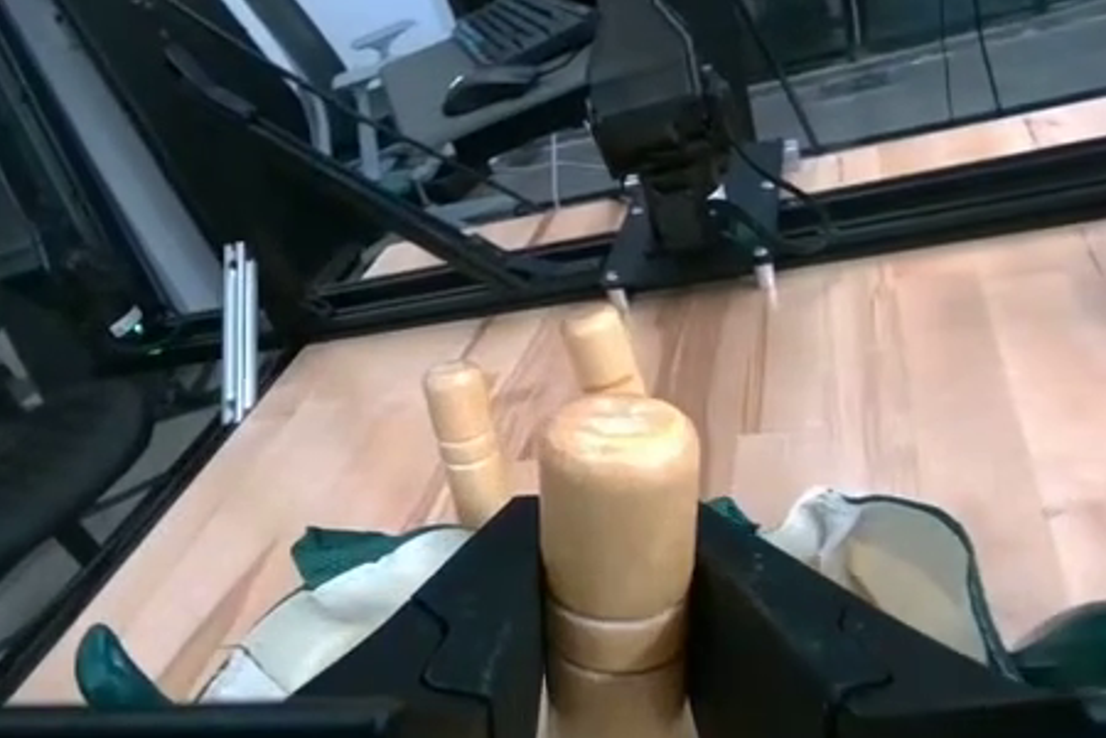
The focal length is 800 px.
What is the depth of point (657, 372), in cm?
51.3
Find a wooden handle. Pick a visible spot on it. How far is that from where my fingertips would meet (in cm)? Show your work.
Where the fingertips would meet: at (615, 523), depth ≈ 10.9 cm
Wooden handle: at (593, 328), depth ≈ 22.0 cm
Forward = object depth - fingertip depth = 22.0 - 10.9 = 11.1 cm
Right of the fingertips ≈ 0.5 cm
Down from the fingertips ≈ -3.5 cm
Total distance = √(forward² + right² + down²) = √(11.1² + 0.5² + (-3.5)²) = 11.6 cm
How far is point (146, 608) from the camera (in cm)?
49.1
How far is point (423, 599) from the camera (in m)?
0.074
